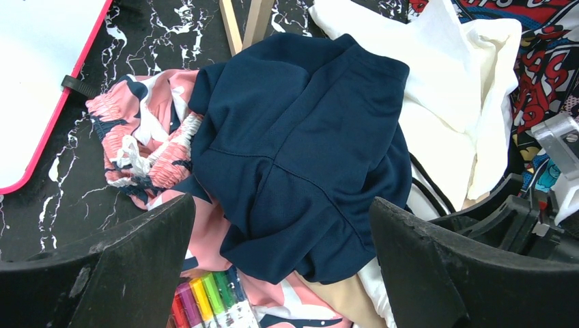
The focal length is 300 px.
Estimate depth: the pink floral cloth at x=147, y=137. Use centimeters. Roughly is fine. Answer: 29
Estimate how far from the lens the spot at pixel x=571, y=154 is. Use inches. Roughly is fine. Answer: 8
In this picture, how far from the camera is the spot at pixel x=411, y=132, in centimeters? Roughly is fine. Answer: 36
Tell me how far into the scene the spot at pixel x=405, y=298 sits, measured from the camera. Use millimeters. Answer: 105
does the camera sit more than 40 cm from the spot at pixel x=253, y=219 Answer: no
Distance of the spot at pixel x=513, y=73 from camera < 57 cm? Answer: yes
